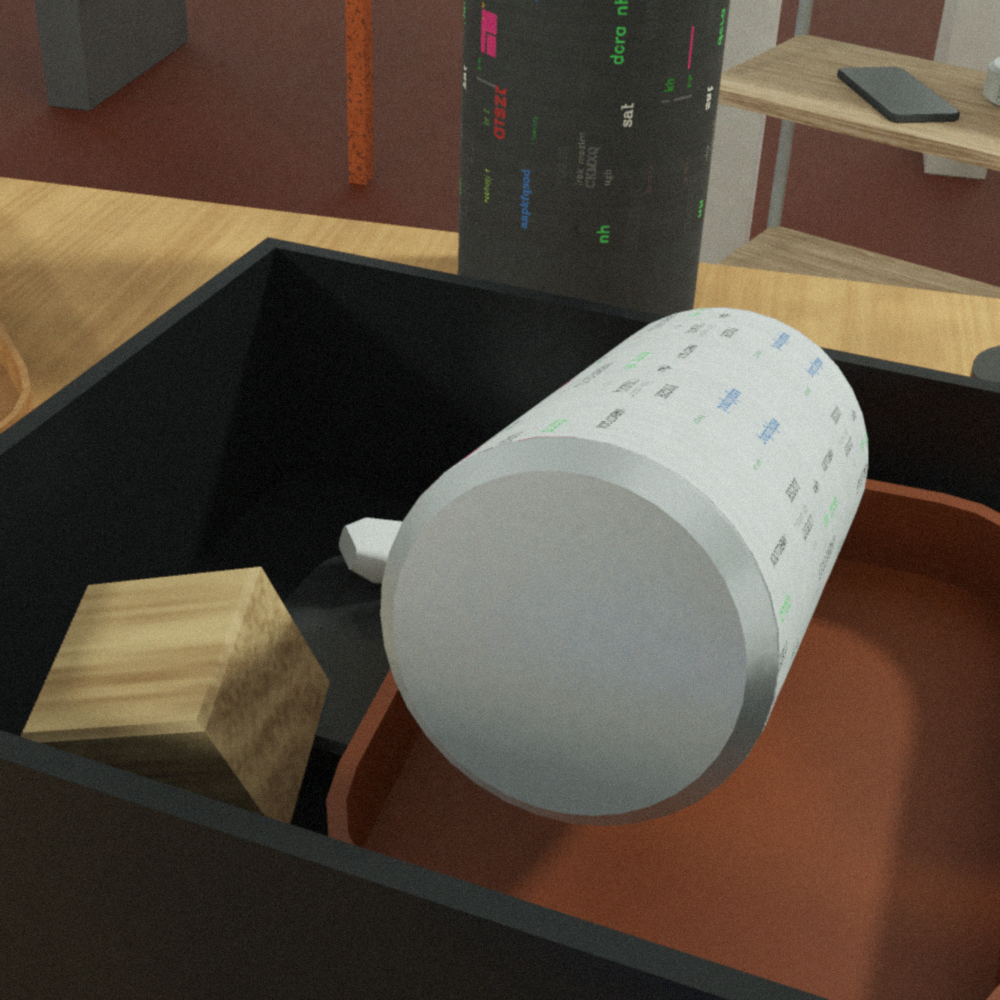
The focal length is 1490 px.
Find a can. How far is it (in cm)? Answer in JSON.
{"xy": [629, 569], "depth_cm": 22.4}
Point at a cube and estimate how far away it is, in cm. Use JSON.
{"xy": [188, 688], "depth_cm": 27.8}
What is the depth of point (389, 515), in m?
0.426
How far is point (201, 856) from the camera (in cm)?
22.9
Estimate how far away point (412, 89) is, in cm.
353.7
